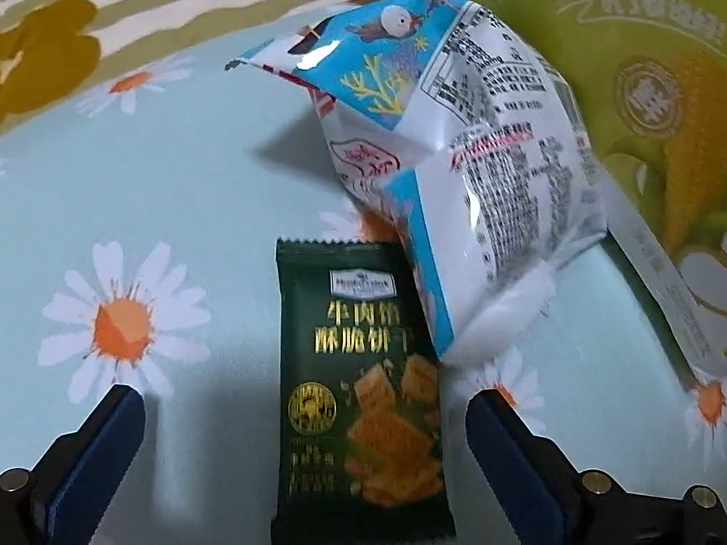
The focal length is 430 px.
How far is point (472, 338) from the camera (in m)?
0.097
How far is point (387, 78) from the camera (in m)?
0.108
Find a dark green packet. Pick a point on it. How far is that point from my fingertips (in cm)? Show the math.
Where the fingertips would meet: pixel (307, 387), depth ≈ 13.1 cm
Dark green packet: pixel (359, 375), depth ≈ 12.5 cm
Ahead = object depth - fingertip depth = 12.5 - 13.1 = -0.6 cm
Right of the fingertips ≈ 1.6 cm
Down from the fingertips ≈ -0.5 cm
Total distance = √(ahead² + right² + down²) = √((-0.6)² + 1.6² + (-0.5)²) = 1.8 cm
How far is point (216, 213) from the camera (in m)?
0.151
